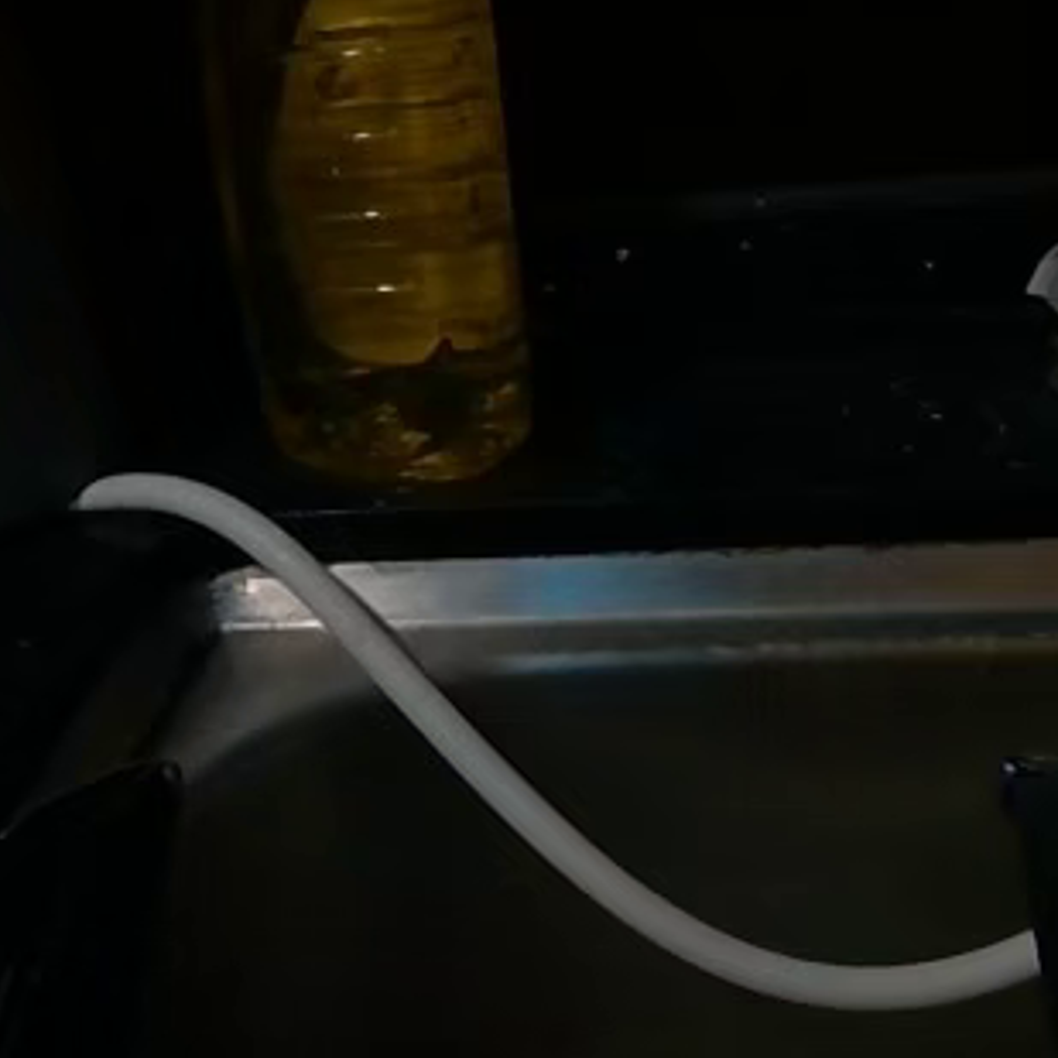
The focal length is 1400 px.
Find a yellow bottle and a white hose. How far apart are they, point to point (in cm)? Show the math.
Yellow bottle: pixel (381, 138), depth ≈ 38.2 cm
White hose: pixel (748, 967), depth ≈ 36.2 cm
Difference across the image ≈ 24.2 cm
Depth difference = 38.2 - 36.2 = 2.0 cm
Straight-line distance = √(difference across the image² + depth difference²) = √(24.2² + 2.0²) = 24.3 cm
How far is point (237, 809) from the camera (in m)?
0.359
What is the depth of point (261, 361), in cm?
42.4
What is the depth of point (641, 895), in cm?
36.3
